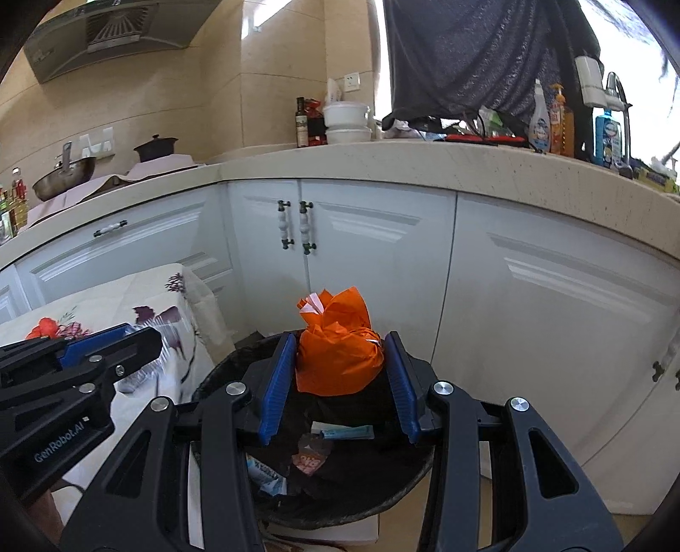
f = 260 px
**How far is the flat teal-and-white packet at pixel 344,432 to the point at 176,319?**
28.0 centimeters

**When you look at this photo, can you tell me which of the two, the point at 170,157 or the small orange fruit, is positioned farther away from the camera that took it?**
This image doesn't seem to have a small orange fruit in it.

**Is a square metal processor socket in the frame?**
No

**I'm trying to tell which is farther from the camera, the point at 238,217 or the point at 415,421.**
The point at 238,217

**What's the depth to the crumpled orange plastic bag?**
10.4 centimeters

